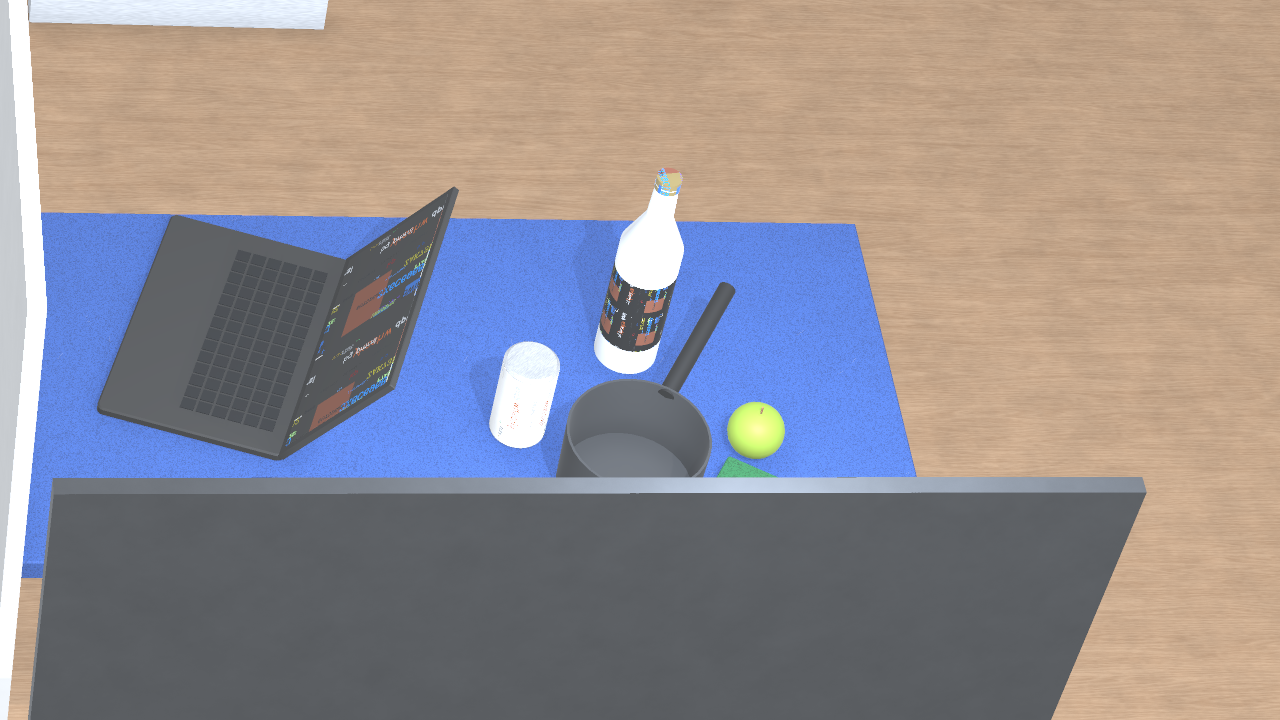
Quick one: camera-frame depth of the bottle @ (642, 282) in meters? around 4.6 metres
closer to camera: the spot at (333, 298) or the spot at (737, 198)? the spot at (333, 298)
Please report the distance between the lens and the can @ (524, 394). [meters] around 4.6 metres
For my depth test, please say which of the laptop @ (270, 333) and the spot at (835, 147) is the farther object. the spot at (835, 147)
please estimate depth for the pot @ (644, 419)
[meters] around 4.7 metres
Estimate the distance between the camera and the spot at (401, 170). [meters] around 6.0 metres
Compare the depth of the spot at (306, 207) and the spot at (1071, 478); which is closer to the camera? the spot at (1071, 478)
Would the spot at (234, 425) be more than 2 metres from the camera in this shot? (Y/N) Y
